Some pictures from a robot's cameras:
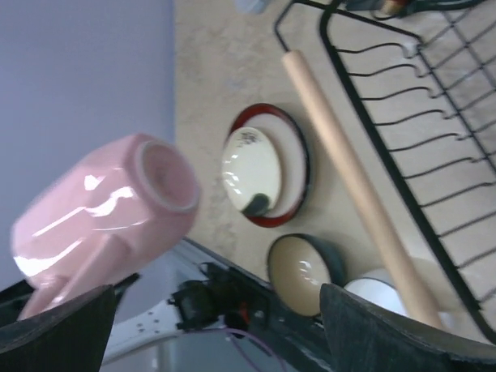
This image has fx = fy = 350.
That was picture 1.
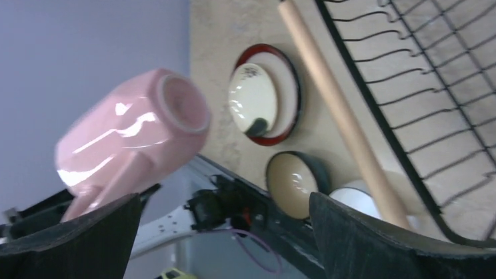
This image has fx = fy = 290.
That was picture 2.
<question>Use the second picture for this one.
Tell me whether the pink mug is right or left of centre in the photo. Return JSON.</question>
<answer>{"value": "left"}</answer>
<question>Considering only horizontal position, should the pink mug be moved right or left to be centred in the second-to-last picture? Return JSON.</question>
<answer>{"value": "right"}</answer>
